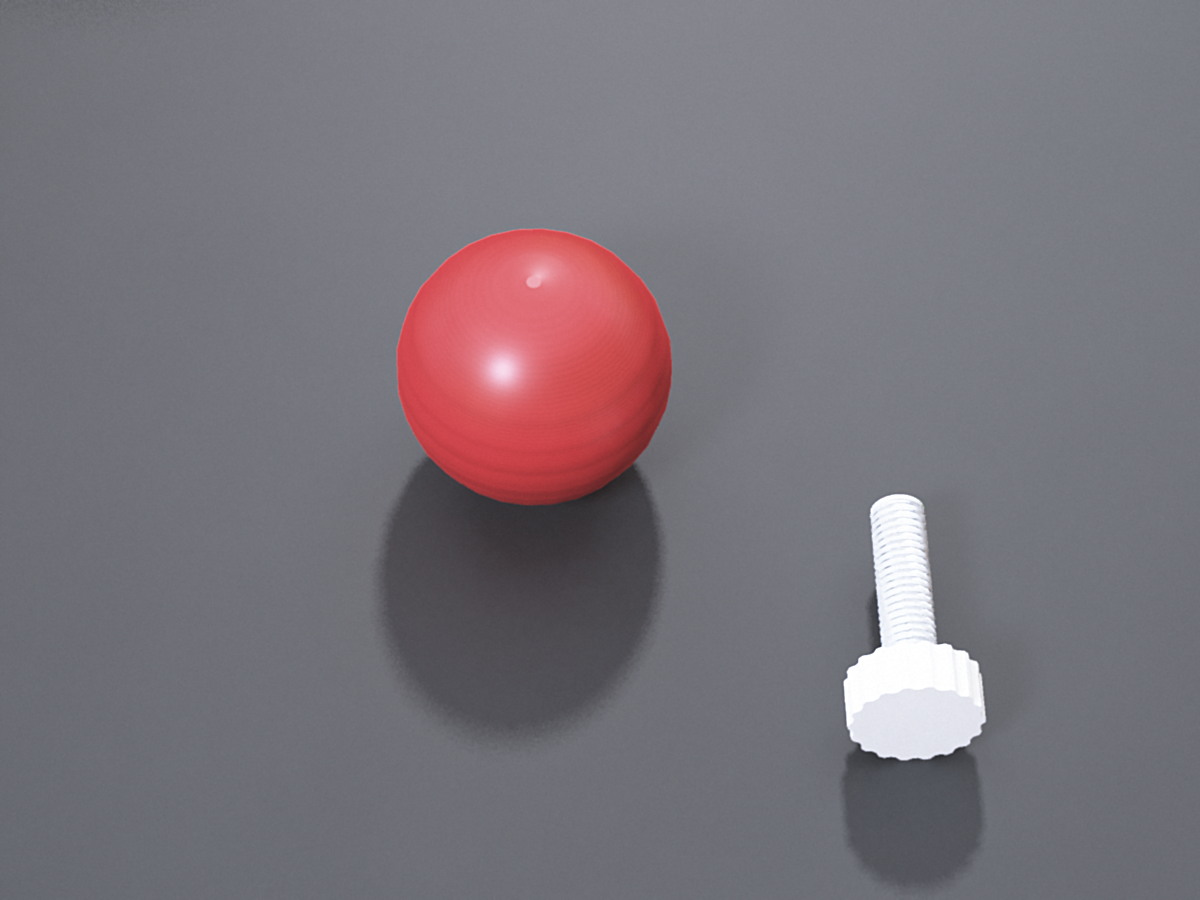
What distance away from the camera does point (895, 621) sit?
644mm

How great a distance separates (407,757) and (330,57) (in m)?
0.130

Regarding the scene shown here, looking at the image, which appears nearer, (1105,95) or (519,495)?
(519,495)

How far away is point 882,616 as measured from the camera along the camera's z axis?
2.122ft

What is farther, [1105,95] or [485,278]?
[1105,95]

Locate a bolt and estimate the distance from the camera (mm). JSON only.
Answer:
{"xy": [909, 667], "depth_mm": 631}

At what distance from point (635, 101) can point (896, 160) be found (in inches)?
1.66

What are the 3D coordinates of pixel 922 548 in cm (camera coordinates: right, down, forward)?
(4.6, 1.4, 65.2)

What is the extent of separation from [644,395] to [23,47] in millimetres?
133

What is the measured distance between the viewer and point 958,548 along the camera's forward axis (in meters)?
0.666

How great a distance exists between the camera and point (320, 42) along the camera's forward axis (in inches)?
28.42

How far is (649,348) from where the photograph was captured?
0.649 metres

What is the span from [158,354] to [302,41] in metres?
0.065

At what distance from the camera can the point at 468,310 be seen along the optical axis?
644mm

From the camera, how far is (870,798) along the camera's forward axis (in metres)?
0.641

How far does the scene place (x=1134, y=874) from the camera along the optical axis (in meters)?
0.634

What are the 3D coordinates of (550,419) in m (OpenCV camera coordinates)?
(-0.007, -0.004, 0.642)
